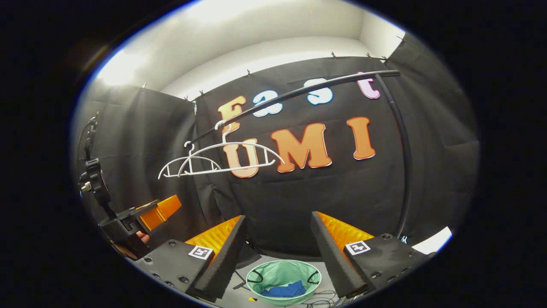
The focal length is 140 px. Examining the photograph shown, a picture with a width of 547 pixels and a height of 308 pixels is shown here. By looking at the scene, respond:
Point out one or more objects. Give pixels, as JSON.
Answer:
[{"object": "black rail", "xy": [307, 89]}, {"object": "green laundry hamper", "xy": [284, 269]}, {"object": "white sheet", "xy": [431, 241]}]

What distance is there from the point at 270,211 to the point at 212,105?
0.725 m

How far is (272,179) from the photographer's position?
60.7cm

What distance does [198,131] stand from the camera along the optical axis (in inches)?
27.12

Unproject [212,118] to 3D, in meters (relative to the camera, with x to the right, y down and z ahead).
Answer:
(-0.347, -0.244, 0.678)

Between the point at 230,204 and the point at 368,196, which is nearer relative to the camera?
the point at 368,196

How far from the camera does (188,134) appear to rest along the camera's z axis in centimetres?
66.6

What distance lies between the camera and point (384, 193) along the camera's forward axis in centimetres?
45.0

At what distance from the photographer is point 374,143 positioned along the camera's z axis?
1.514 ft

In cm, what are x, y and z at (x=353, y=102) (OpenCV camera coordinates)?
(33.9, -26.8, 47.6)

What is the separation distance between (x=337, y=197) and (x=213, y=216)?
0.647 m

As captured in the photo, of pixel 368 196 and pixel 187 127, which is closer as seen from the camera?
pixel 368 196

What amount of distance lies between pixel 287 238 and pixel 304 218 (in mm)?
171

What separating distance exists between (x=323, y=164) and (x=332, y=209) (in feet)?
0.778

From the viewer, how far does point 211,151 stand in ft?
2.274

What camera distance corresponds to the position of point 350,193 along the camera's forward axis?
0.496m

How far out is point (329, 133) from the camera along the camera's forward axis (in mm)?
520
